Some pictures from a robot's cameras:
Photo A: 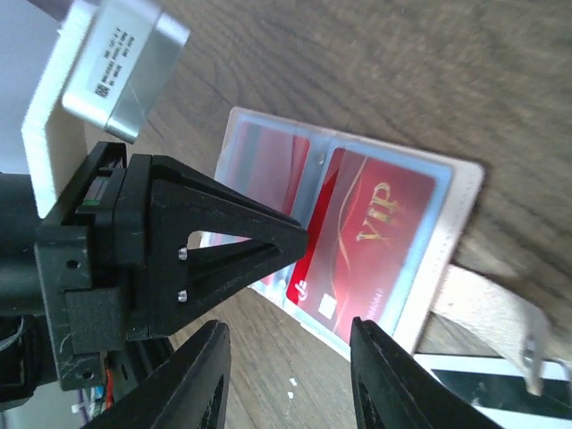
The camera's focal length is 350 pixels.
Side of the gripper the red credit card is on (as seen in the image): right
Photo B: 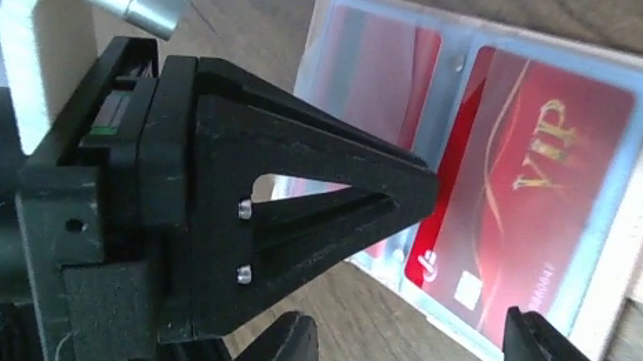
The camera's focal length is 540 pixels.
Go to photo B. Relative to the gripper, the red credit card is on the right.
